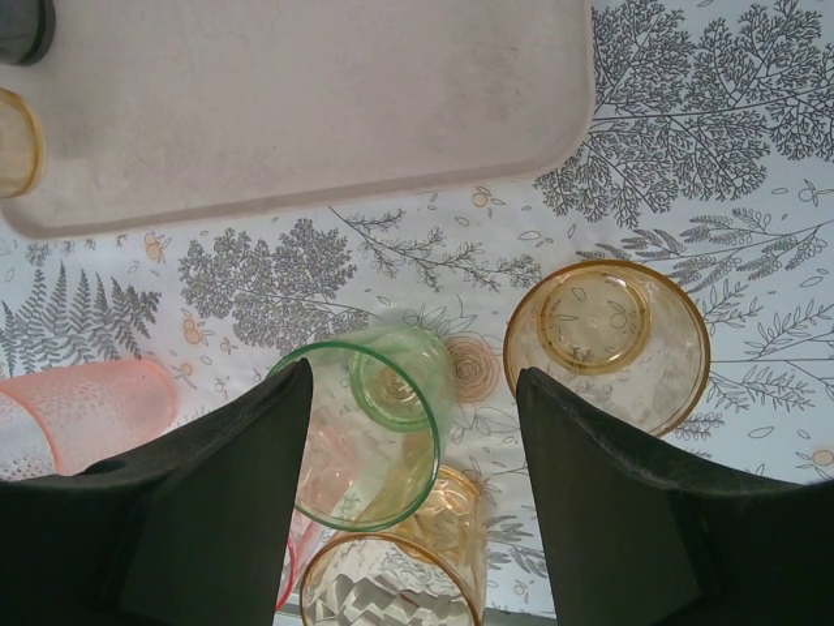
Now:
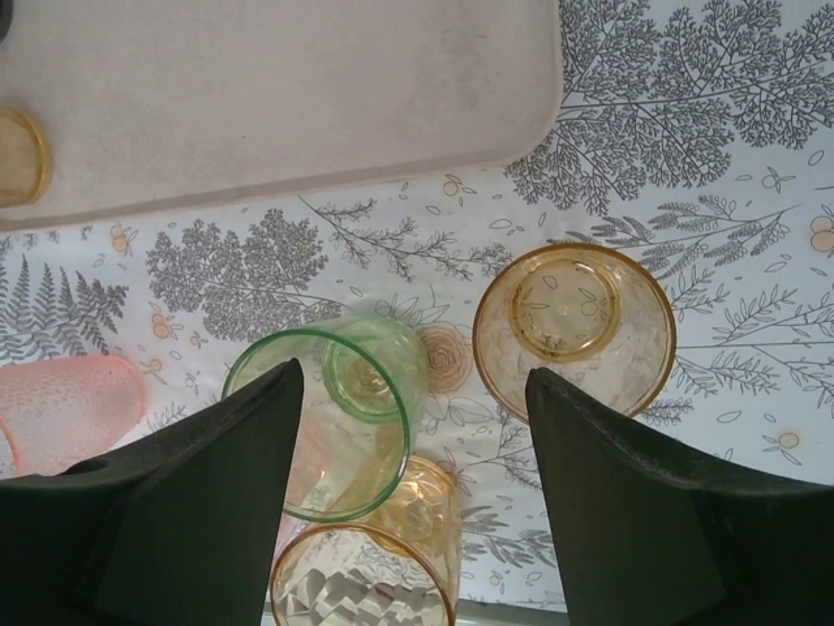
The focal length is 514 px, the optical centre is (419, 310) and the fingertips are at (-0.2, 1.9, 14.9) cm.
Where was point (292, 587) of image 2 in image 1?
[321, 593]
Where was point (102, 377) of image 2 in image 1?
[136, 381]
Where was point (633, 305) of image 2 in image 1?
[664, 319]
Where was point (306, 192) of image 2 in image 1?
[336, 202]
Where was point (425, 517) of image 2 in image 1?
[452, 526]
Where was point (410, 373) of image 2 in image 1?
[439, 385]
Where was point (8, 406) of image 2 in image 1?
[49, 410]
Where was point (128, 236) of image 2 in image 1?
[161, 244]
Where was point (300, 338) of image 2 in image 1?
[330, 349]
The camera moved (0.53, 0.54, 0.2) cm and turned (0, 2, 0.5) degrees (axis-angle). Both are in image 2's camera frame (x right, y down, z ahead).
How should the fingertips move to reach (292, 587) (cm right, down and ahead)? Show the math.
Same point in image 1: (321, 593)
Lens distortion: small
Corrected for the turn = (321, 593) rotated by (0, -2, -0.5) degrees = (305, 596)
Parallax in x = 305 - 292 = 13 px
Pixels from centre = 305 - 419 = -114 px
Depth = (focal length * move right - pixels from centre * move ahead) / parallax = (514 * 0.53 - (-114) * 0.2) / 13 = (272.42 - (-22.8)) / 13 = 295.22 / 13 = 22.7 cm
Right of the camera = (x - centre x) * depth / focal length = (292 - 419) * 22.7 / 514 = -5.6 cm
Down from the camera = (y - centre y) * depth / focal length = (587 - 310) * 22.7 / 514 = 12.2 cm
From the fingertips = (right, down, depth) - fingertips = (-5.6, 12.2, 22.7) - (-0.2, 1.9, 14.9) = (-5.4, 10.3, 7.8) cm
Would the fingertips close on that exact spot? no
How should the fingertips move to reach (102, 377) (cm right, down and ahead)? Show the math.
Same point in image 1: (136, 381)
Lens distortion: small, but the shift is too small to rely on once the turn is undone
Depth by eye: about 30.4 cm
Right of the camera: about -19.0 cm
Down from the camera: about 4.0 cm
From the fingertips = (right, down, depth) - fingertips = (-19.0, 4.0, 30.4) - (-0.2, 1.9, 14.9) = (-18.8, 2.1, 15.5) cm
Would the fingertips close on that exact spot? no
